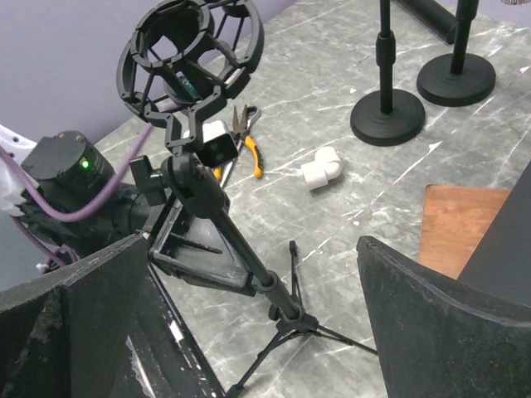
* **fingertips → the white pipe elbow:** 36.5 cm
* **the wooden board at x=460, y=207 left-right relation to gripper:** Right
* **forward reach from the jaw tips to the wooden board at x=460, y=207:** 18.9 cm
